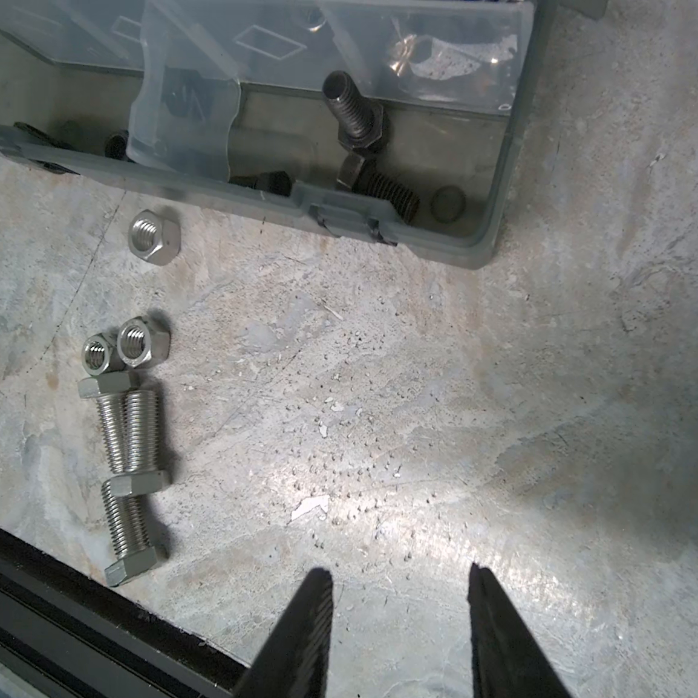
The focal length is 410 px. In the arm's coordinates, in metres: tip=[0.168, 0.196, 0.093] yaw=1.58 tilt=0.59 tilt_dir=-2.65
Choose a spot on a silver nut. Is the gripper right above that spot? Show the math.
Silver nut: pixel (152, 230)
Going straight down, the gripper lands at: (451, 491)
Error right in the picture ≈ -0.159 m
Error up in the picture ≈ 0.121 m
Picture right, in the arm's axes = (cos(yaw), sin(yaw)) = (cos(1.58), sin(1.58)) = (-0.009, 1.000)
Picture up, in the arm's axes = (-sin(yaw), cos(yaw)) = (-1.000, -0.009)
Move = error right × picture right + error up × picture up = -0.159 × (-0.009, 1.000) + 0.121 × (-1.000, -0.009) = (-0.120, -0.160) m
Goal = tip + move = (0.168, 0.196) + (-0.120, -0.160) = (0.048, 0.036) m
Distance to move = √((-0.120)² + (-0.160)²) = 0.200 m
Lined up (within 0.02 m)? 0.200 ≥ 0.02, so no
